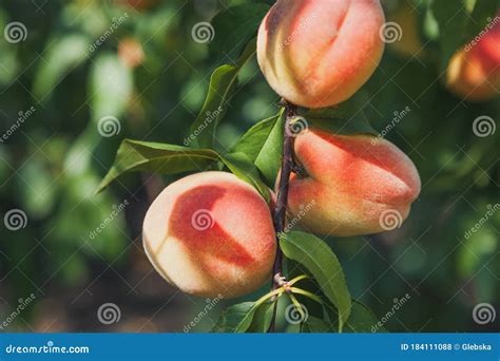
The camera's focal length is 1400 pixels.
> Judging by the image, how wide do you think the peach at 350,185 is? Reply in plain English.
It's about 6.6 centimeters across.
> The green leaf at 178,163 — depth? Reply in plain English.
72.1 centimeters from the camera.
